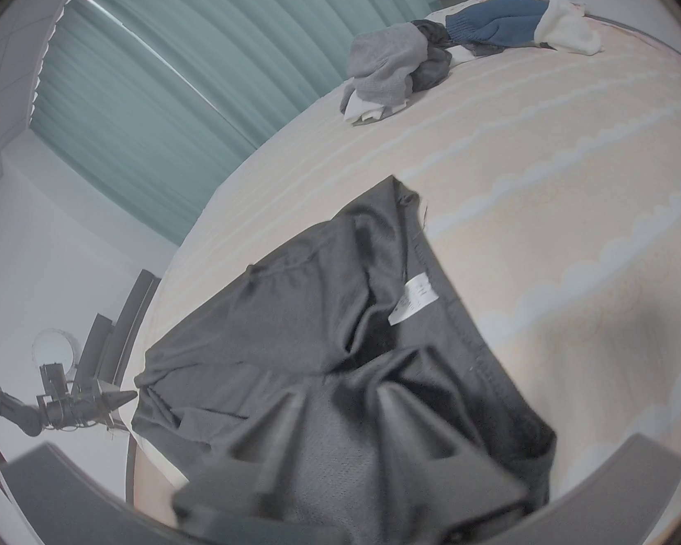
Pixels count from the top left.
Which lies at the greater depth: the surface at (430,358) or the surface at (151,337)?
surface at (151,337)

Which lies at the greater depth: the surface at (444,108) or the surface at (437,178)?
surface at (444,108)

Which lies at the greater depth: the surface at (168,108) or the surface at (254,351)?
surface at (168,108)

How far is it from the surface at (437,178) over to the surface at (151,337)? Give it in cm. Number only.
76.0

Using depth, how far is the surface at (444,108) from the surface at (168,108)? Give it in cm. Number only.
189.2

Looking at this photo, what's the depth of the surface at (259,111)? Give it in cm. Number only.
120.9

